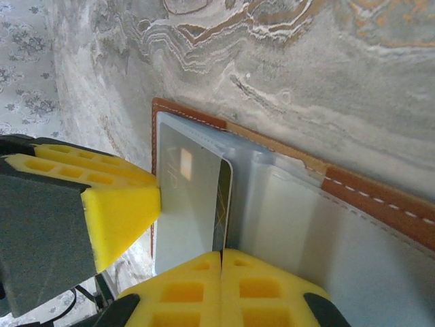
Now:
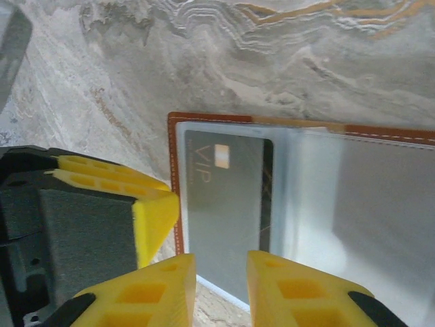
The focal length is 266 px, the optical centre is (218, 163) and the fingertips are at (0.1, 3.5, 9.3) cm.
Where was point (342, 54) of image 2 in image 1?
[260, 67]
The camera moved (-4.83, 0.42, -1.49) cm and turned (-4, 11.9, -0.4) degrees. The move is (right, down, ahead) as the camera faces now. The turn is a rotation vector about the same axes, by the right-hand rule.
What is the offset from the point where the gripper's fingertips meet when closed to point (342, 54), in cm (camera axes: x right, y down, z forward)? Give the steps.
Match in image 1: (260, 67)
Lens distortion: small
With the camera's turn undone = (260, 67) rotated by (4, -11.9, 0.4) degrees = (206, 47)
Shift in x = 206 − 342 = -136 px
Pixels from centre = 206 − 218 = -12 px
Depth = (focal length × move right − pixels from centre × move ahead) / shift = (266 × (-4.83) − (-12) × (-1.49)) / (-136) = (-1284.78 − 17.88) / (-136) = -1302.66 / (-136) = 9.6 cm
Right of the camera = (x − centre x) × depth / focal length = (342 − 218) × 9.6 / 266 = 4.5 cm
Down from the camera = (y − centre y) × depth / focal length = (54 − 163) × 9.6 / 266 = -3.9 cm
From the fingertips = (right, down, depth) − fingertips = (4.5, -3.9, 9.6) − (0.1, 3.5, 9.3) = (4.4, -7.4, 0.3) cm
Between the fingers? no
